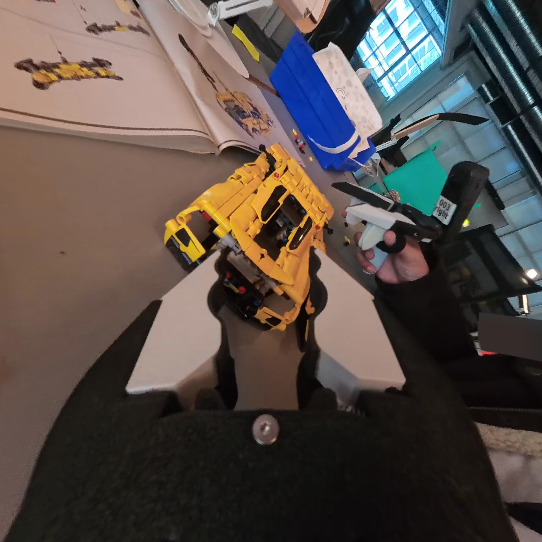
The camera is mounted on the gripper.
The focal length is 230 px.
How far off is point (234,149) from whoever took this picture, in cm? 30.3
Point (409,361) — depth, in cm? 6.8
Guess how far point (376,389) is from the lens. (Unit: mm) 62
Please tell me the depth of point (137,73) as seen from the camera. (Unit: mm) 207
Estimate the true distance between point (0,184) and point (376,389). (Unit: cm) 19.5
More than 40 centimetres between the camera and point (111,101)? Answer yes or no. no
